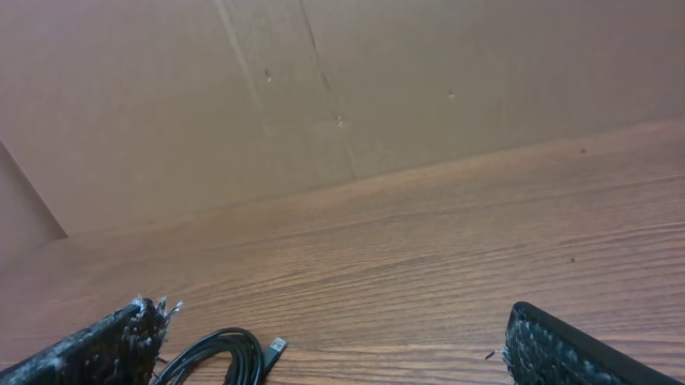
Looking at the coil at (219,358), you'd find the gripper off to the right in this shot.
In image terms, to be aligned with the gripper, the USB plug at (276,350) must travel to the right.
